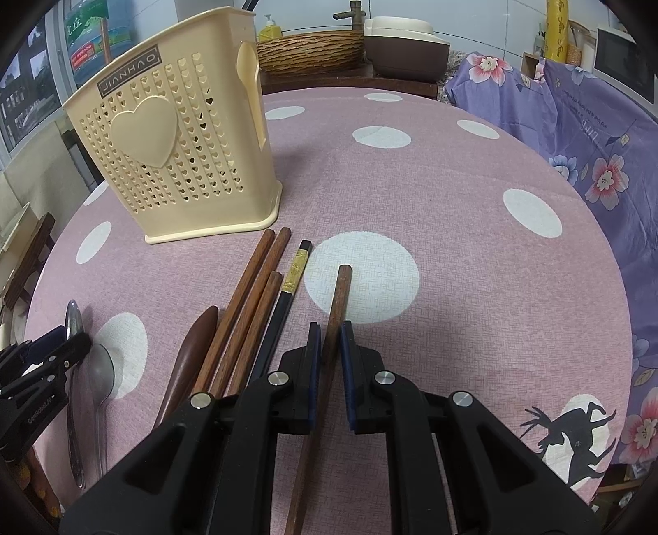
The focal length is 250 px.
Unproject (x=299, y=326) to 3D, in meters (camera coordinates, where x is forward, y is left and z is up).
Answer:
(0.135, 0.017, -0.033)

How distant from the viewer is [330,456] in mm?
92

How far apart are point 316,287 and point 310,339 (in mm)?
51

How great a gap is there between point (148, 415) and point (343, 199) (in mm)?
209

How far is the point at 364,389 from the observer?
0.076 metres

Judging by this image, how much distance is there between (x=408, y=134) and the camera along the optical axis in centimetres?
27.4

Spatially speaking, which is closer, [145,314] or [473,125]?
[145,314]

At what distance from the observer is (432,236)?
0.168 metres

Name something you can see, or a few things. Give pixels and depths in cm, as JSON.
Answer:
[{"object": "single brown wooden chopstick", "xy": [339, 296], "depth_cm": 14.0}, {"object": "dark wooden spoon-shaped utensil", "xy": [193, 350], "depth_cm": 11.6}]

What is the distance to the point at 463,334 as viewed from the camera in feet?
0.402

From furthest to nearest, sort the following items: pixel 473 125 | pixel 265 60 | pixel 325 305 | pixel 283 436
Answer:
pixel 265 60 → pixel 473 125 → pixel 325 305 → pixel 283 436

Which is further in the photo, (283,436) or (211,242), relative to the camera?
(211,242)

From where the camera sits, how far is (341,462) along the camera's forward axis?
9.0 centimetres

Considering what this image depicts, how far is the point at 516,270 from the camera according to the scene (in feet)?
0.471

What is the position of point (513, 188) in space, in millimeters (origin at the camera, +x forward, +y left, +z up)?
(201, -190, 79)

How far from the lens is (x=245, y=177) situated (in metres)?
0.150

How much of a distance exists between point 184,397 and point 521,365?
18.8cm

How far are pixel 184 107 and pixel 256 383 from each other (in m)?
0.141
